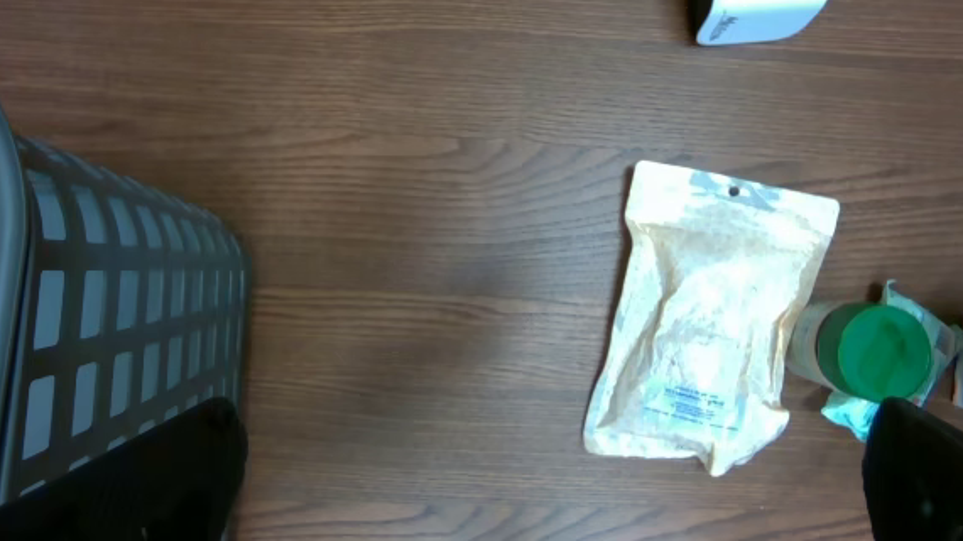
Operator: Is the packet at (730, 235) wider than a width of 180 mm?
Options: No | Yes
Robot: No
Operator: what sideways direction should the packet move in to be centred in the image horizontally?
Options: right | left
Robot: left
